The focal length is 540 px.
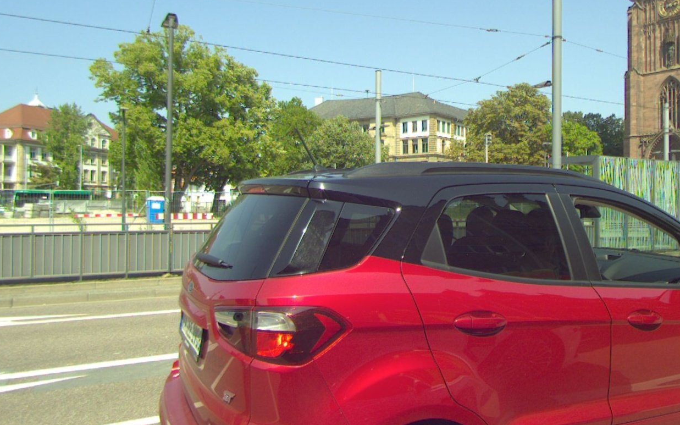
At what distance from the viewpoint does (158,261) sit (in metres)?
10.1

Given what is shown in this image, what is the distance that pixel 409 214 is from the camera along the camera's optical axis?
207cm

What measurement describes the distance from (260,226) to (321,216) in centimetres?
24

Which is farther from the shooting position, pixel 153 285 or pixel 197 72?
pixel 197 72

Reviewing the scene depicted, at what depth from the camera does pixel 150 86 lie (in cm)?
6319

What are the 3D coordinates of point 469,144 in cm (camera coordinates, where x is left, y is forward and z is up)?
(-1849, 7605, 932)

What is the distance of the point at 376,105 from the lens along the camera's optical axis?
23648mm

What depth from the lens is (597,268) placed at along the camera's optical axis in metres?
3.25

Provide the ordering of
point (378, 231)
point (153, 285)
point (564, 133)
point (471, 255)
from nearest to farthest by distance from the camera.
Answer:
point (378, 231) → point (471, 255) → point (153, 285) → point (564, 133)

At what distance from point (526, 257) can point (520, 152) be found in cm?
7507

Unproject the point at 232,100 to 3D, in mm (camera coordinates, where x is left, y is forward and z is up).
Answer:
(13431, 69360, 13574)

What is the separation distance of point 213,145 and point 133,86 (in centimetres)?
1049

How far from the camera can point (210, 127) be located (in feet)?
196

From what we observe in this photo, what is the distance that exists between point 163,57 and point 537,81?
9817 millimetres

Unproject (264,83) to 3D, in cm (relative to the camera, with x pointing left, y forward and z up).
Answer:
(975, 7119, 1614)

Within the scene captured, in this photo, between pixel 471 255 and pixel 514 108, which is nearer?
pixel 471 255

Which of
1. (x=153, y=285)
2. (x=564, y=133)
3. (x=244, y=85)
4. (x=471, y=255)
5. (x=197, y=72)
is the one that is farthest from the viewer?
(x=564, y=133)

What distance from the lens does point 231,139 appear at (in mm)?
61940

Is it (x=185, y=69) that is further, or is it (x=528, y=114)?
(x=528, y=114)

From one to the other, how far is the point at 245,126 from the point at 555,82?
170 ft

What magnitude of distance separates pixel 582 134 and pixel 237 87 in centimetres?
4548

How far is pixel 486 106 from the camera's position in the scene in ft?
255

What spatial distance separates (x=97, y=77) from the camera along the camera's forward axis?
56666 mm
